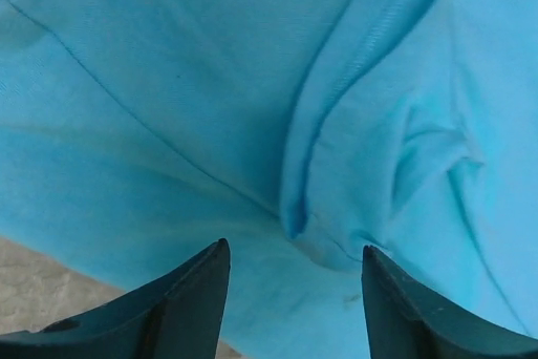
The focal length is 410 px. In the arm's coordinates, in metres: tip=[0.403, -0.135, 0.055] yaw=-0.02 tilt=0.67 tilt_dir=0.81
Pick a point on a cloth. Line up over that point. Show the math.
Cloth: pixel (306, 106)
Going straight down, the gripper lands at: (259, 216)
Gap right in the image ≈ 0.020 m
Gap up in the image ≈ 0.046 m
Image right, in the arm's axes = (cos(yaw), sin(yaw)) = (cos(-0.02), sin(-0.02)) = (1.000, -0.020)
Image up, in the arm's axes = (-sin(yaw), cos(yaw)) = (0.020, 1.000)
Move = gap right · image right + gap up · image up = 0.020 · (1.000, -0.020) + 0.046 · (0.020, 1.000) = (0.021, 0.046) m
Goal = tip + move = (0.403, -0.135) + (0.021, 0.046) = (0.424, -0.089) m
Length of the move = √(0.021² + 0.046²) = 0.051 m
Lined up to begin with (within 0.02 m)? 0.051 ≥ 0.02, so no
